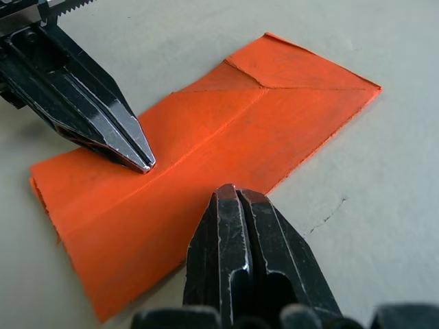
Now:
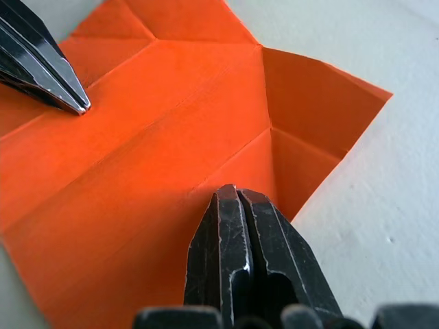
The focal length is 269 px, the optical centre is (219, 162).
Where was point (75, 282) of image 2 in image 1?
out of view
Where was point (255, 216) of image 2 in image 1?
on the gripper
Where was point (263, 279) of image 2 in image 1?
on the gripper
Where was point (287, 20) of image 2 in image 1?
[396, 82]
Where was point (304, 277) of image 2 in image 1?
on the gripper
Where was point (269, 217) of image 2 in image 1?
on the gripper
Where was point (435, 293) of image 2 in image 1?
out of view
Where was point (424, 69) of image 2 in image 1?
out of view
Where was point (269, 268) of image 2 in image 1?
on the gripper
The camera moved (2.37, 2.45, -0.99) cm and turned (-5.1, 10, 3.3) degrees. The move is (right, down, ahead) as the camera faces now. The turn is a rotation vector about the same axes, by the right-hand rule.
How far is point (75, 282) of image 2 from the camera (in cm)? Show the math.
Match in image 1: out of view, so can't triangulate
Depth by eye ~ 9.2 cm
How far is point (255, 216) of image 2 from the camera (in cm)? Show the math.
Match in image 1: it moves with the camera, so can't triangulate
Depth by eye ~ 7.2 cm
